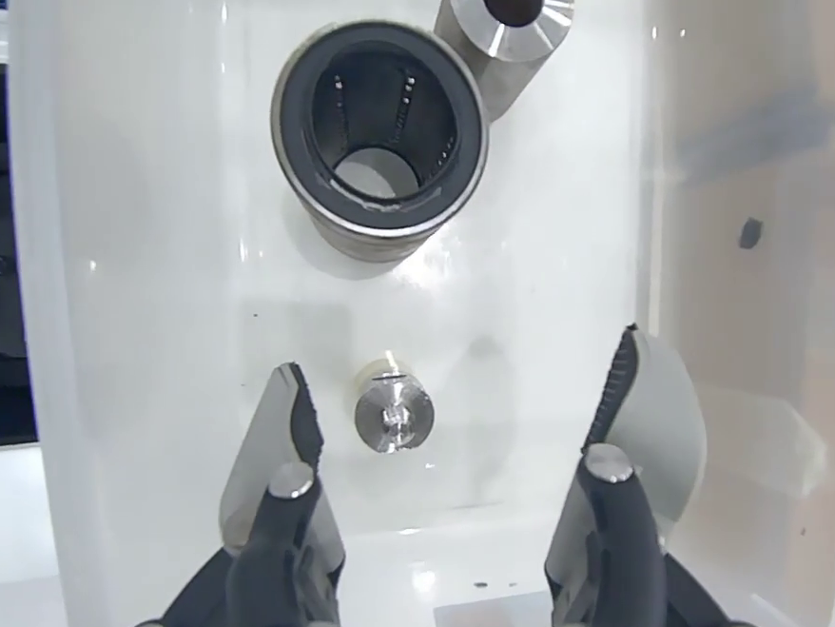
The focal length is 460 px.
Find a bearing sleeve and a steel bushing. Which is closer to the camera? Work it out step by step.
Bearing sleeve: pixel (379, 137), depth ≈ 15.9 cm
Steel bushing: pixel (512, 1), depth ≈ 13.0 cm
Compare the depths: 13.0 < 15.9
Answer: steel bushing
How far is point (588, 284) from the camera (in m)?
0.20
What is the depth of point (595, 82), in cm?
18.6
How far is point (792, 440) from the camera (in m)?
0.14
